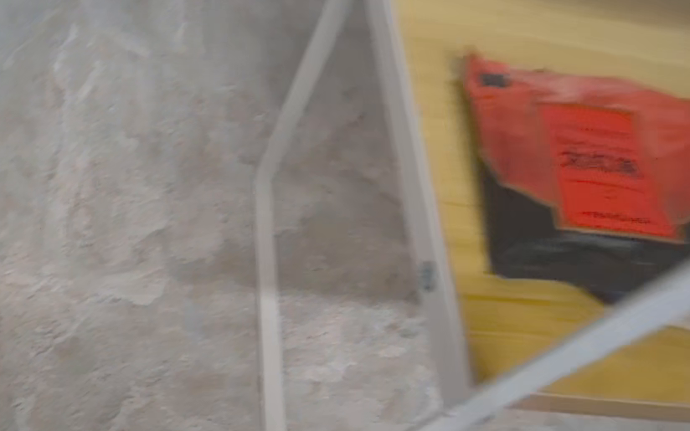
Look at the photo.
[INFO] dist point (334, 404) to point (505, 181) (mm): 161
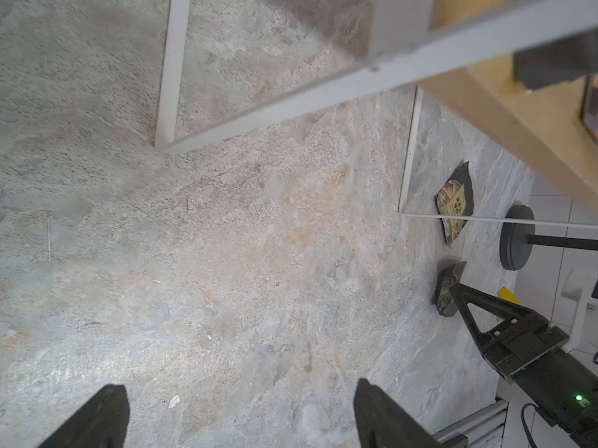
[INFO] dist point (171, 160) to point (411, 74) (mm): 155
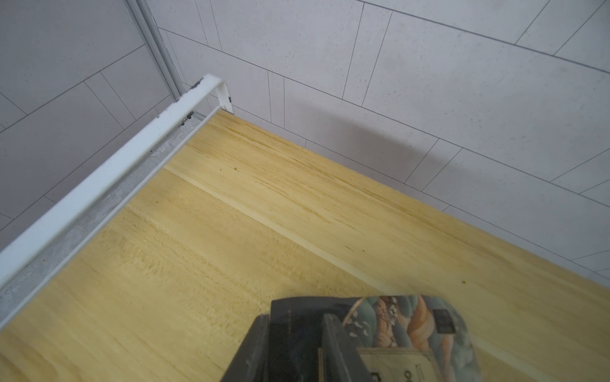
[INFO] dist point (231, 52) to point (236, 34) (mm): 41
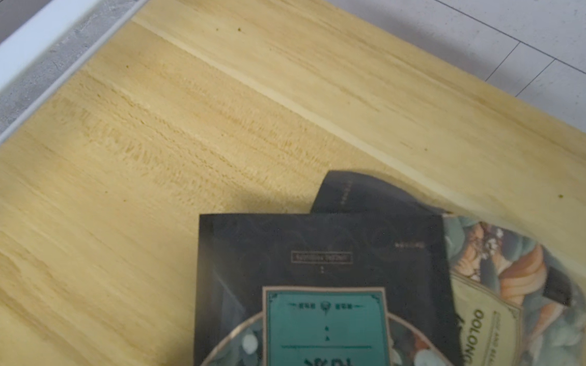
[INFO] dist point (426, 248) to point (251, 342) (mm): 60
